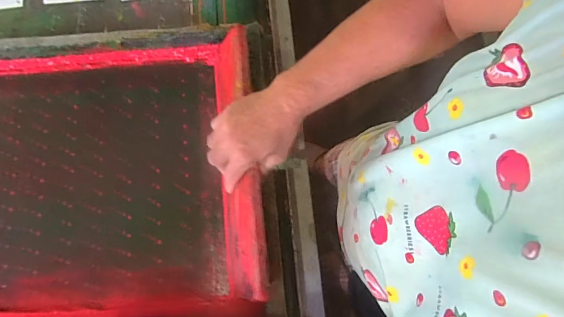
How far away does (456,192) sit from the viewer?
1.003 ft

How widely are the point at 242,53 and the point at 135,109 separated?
0.23 meters

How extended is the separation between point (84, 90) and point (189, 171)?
251mm

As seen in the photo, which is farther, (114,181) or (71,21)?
(71,21)

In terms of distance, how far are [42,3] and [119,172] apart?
0.40m

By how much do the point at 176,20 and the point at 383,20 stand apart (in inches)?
16.72

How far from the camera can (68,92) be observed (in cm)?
64.2

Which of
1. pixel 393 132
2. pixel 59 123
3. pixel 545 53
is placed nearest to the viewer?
pixel 545 53

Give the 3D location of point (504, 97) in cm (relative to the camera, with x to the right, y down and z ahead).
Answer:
(15.8, -4.4, 25.1)

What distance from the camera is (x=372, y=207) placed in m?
0.42

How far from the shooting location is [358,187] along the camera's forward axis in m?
0.46

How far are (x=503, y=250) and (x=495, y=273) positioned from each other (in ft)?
0.06

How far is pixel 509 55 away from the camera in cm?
25.6

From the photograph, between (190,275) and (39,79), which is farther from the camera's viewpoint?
(39,79)

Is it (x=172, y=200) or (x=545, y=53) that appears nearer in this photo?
(x=545, y=53)

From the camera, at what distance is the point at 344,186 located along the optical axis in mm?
742

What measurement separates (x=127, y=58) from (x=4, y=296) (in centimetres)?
42.9

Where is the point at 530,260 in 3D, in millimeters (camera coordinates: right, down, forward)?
(160, 66, 230)

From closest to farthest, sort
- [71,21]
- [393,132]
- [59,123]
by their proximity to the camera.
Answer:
[393,132]
[59,123]
[71,21]

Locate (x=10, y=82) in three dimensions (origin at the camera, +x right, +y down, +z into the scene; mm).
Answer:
(-496, -139, 654)

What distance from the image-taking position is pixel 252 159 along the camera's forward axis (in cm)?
47.0

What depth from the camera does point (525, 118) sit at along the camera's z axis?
231 mm

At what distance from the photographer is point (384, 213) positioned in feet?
1.31
